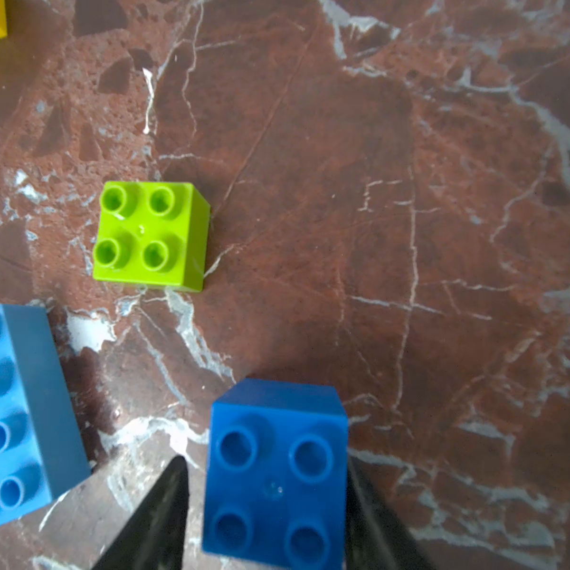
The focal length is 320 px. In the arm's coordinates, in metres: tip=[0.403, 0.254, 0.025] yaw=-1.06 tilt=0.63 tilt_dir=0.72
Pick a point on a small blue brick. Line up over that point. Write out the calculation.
Small blue brick: at (278, 473)
Going straight down, the gripper lands at: (263, 470)
Error right in the picture ~ 0.007 m
Error up in the picture ~ 0.008 m
Picture right, in the arm's axes = (cos(yaw), sin(yaw)) = (cos(-1.06), sin(-1.06)) = (0.489, -0.872)
Picture up, in the arm's axes = (-sin(yaw), cos(yaw)) = (0.872, 0.489)
Move = error right * picture right + error up * picture up = 0.007 * (0.489, -0.872) + 0.008 * (0.872, 0.489) = (0.010, -0.002) m
New position = tip + move = (0.403, 0.254) + (0.010, -0.002) = (0.413, 0.252) m
Distance to move = sqrt(0.010**2 + (-0.002)**2) = 0.010 m
Lined up before moving (within 0.02 m)? 0.010 < 0.02, so yes
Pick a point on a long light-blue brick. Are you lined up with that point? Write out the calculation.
Long light-blue brick: at (2, 419)
Going straight down, the gripper lands at: (263, 470)
Error right in the picture ~ -0.085 m
Error up in the picture ~ 0.011 m
Picture right, in the arm's axes = (cos(yaw), sin(yaw)) = (cos(-1.06), sin(-1.06)) = (0.489, -0.872)
Picture up, in the arm's axes = (-sin(yaw), cos(yaw)) = (0.872, 0.489)
Move = error right * picture right + error up * picture up = -0.085 * (0.489, -0.872) + 0.011 * (0.872, 0.489) = (-0.032, 0.079) m
New position = tip + move = (0.403, 0.254) + (-0.032, 0.079) = (0.371, 0.333) m
Distance to move = sqrt((-0.032)**2 + 0.079**2) = 0.085 m
Lined up (within 0.02 m)? 0.085 >= 0.02, so no
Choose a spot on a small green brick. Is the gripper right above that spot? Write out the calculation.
Small green brick: at (151, 233)
Going straight down, the gripper lands at: (263, 470)
Error right in the picture ~ -0.036 m
Error up in the picture ~ 0.066 m
Picture right, in the arm's axes = (cos(yaw), sin(yaw)) = (cos(-1.06), sin(-1.06)) = (0.489, -0.872)
Picture up, in the arm's axes = (-sin(yaw), cos(yaw)) = (0.872, 0.489)
Move = error right * picture right + error up * picture up = -0.036 * (0.489, -0.872) + 0.066 * (0.872, 0.489) = (0.040, 0.064) m
New position = tip + move = (0.403, 0.254) + (0.040, 0.064) = (0.443, 0.318) m
Distance to move = sqrt(0.040**2 + 0.064**2) = 0.075 m
Lined up (within 0.02 m)? 0.075 >= 0.02, so no
